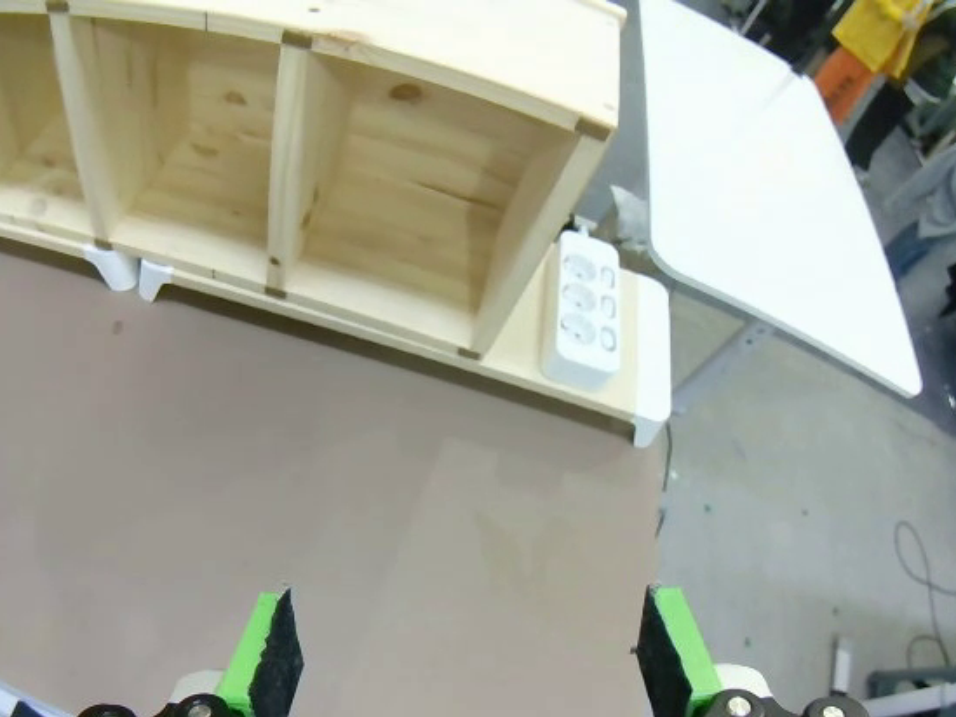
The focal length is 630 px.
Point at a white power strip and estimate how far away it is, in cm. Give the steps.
Position in the image: (582, 335)
Edge pixels: (546, 308), (619, 313)
Span in the image = √((619 - 546)² + (313 - 308)²) = 73 px
Real span ≈ 7.6 cm
Depth = focal length · real span / span in the image = 630 · 7.6 / 73 = 65.6 cm
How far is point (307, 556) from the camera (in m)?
0.527
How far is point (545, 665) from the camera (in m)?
0.539
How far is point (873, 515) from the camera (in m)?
2.009
